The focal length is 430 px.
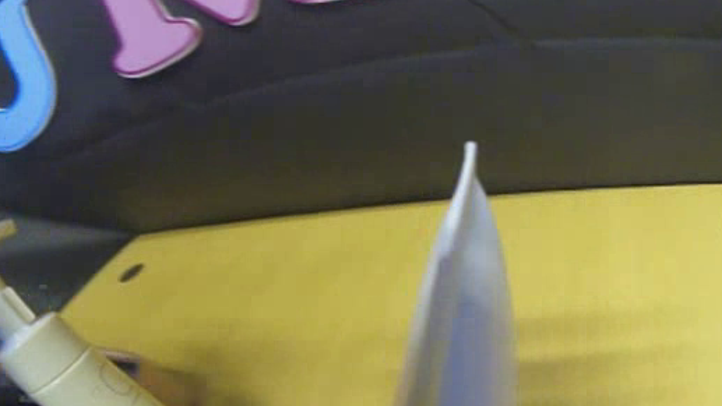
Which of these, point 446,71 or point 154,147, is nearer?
point 446,71

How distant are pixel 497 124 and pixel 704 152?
0.226 m

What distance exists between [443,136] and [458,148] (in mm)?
24

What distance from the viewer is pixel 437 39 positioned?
35.2 cm

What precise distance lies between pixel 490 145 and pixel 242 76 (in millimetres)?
284

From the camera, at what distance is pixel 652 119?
1.089ft

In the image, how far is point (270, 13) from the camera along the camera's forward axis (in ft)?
1.199

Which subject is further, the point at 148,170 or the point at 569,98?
the point at 148,170

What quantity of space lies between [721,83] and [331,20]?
0.367 meters

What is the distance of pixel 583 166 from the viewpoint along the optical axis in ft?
1.341

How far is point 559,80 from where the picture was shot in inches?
13.53

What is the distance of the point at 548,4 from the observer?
0.292 metres

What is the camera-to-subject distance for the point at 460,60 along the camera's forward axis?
0.362 meters

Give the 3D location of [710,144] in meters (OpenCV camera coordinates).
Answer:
(0.344, -0.097, 0.319)

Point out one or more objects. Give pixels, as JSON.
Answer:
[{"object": "white tube", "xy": [454, 376]}, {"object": "pump bottle", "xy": [49, 355]}]

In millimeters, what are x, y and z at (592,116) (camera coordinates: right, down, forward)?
(214, -108, 359)

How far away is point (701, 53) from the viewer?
258mm
